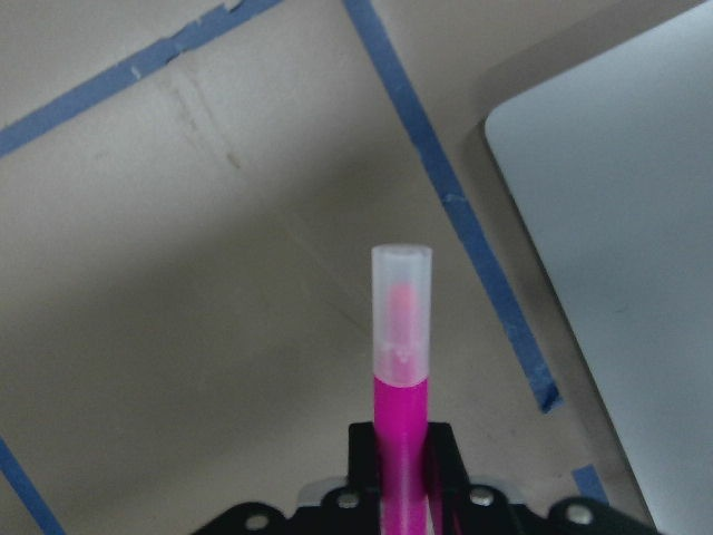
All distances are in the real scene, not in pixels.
**dist the spot at pixel <146, 408> to the spot at pixel <645, 363>?**
21.7 centimeters

**What distance is the spot at pixel <176, 469> from the camera at?**
24.1 centimeters

**Depth reading at the spot at pixel <645, 363>?**
21.1 centimeters

**Find the distance between the spot at pixel <146, 408> and the camera.**
23.7 centimeters

**How far is the spot at pixel <3, 506> from me, looking through this camera?**
25.0 centimeters

